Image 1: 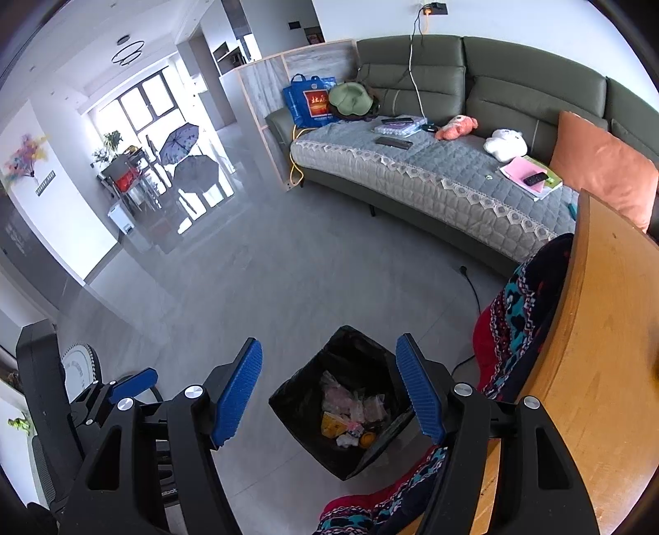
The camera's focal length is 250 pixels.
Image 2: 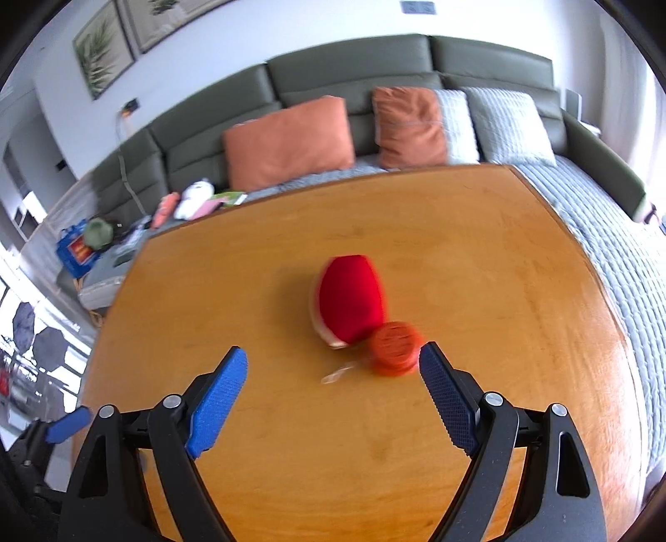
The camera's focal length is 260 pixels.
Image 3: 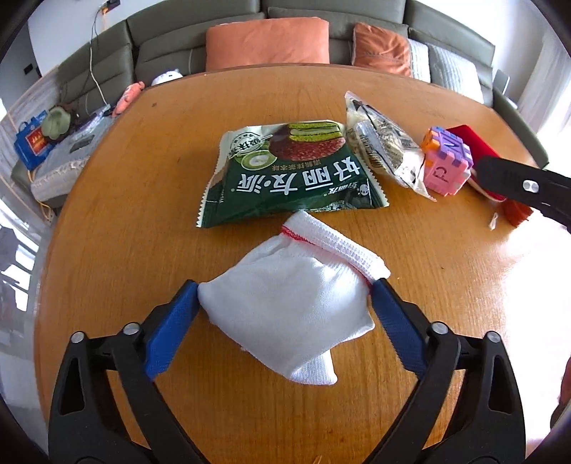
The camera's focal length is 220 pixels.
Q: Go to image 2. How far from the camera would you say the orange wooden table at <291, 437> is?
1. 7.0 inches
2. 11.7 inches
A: 1.
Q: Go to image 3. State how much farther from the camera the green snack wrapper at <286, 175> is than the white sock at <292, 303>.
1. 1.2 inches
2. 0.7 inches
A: 1.
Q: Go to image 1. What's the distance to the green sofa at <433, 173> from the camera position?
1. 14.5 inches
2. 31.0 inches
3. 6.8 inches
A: 2.
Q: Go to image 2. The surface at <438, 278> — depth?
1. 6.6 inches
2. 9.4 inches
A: 2.
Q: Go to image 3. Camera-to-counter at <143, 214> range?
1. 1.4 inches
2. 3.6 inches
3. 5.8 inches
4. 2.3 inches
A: 3.
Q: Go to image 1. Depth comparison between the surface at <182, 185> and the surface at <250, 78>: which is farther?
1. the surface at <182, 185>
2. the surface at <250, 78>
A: 1.
